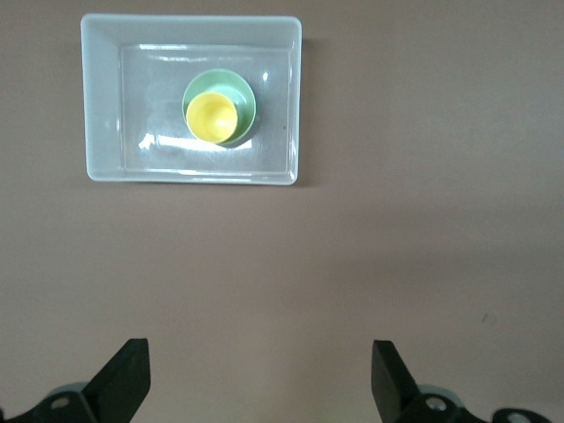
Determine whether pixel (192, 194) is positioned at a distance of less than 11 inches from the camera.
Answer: no
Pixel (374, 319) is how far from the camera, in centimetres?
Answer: 69.1 centimetres
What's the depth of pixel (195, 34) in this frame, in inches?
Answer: 23.4 inches
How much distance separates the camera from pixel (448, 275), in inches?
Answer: 26.7 inches
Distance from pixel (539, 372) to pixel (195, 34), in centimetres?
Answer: 85.4 centimetres
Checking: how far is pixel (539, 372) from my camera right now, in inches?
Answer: 27.4 inches
